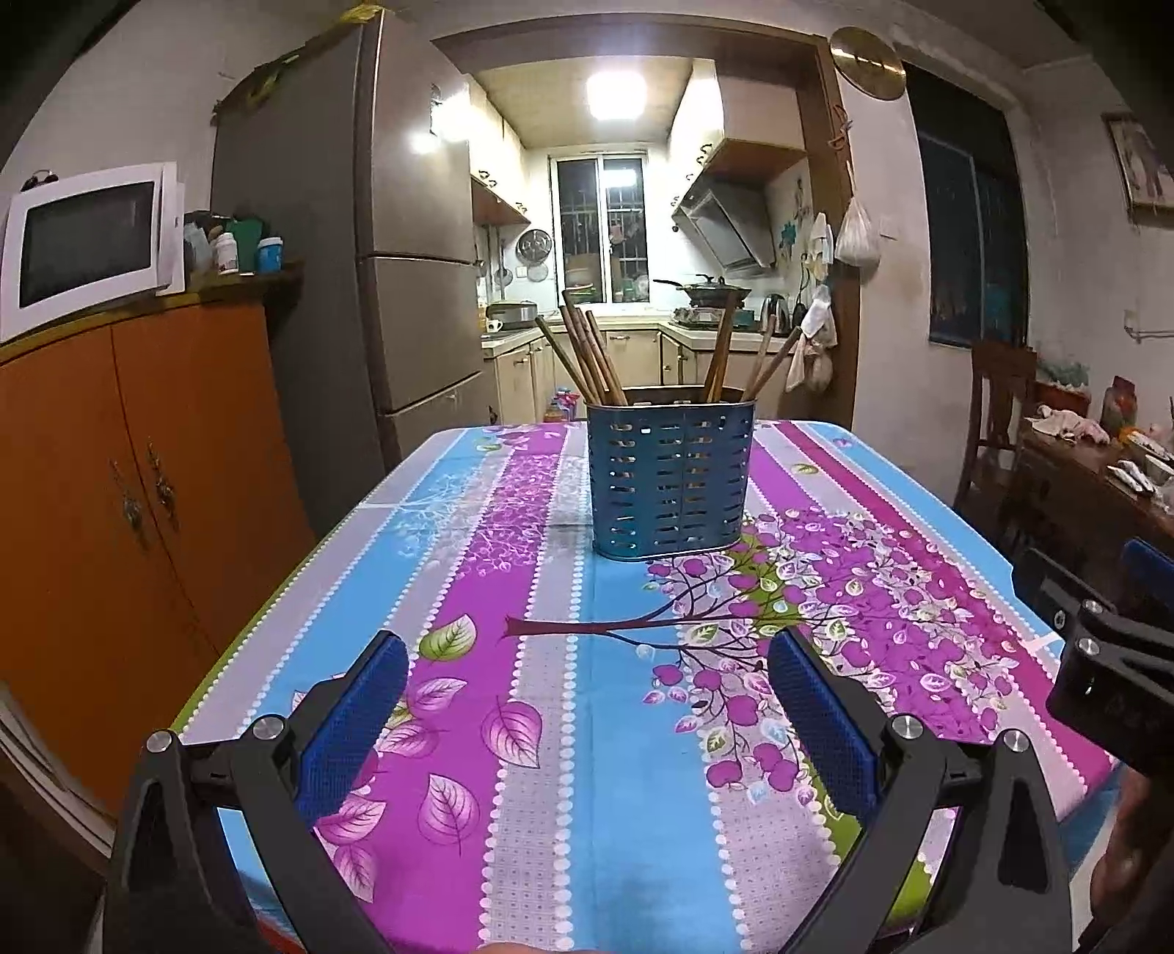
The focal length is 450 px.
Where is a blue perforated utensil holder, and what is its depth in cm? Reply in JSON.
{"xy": [672, 481], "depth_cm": 38.2}
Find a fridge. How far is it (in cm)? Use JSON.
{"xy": [367, 243], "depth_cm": 75.5}
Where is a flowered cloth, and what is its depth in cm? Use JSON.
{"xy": [514, 734], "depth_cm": 24.4}
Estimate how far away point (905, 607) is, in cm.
31.1
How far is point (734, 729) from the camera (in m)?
0.237
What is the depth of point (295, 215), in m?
0.734
